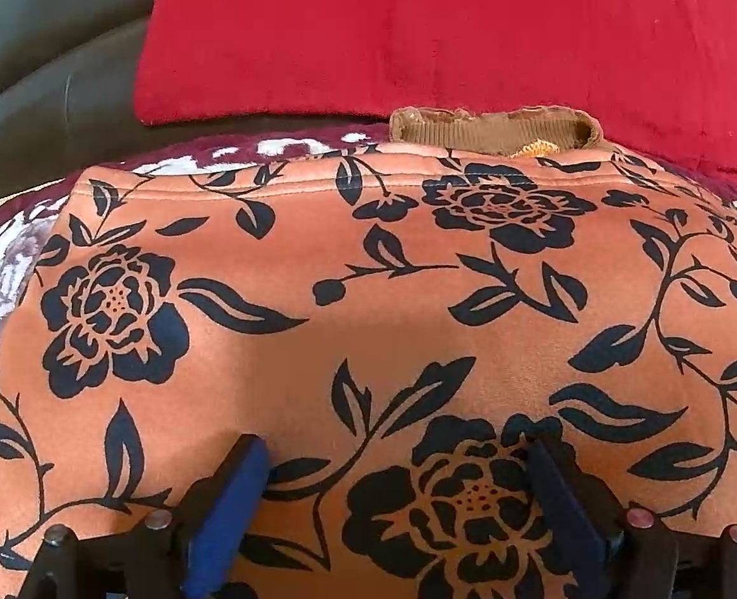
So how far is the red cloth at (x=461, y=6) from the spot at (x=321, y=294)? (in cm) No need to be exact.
33cm.
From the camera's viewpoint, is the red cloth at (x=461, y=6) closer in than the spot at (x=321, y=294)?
No.
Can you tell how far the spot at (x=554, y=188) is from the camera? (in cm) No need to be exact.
17cm.
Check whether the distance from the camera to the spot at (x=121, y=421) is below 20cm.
Yes.
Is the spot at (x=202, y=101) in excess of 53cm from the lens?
No.
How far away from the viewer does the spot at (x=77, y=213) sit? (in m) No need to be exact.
0.16m.
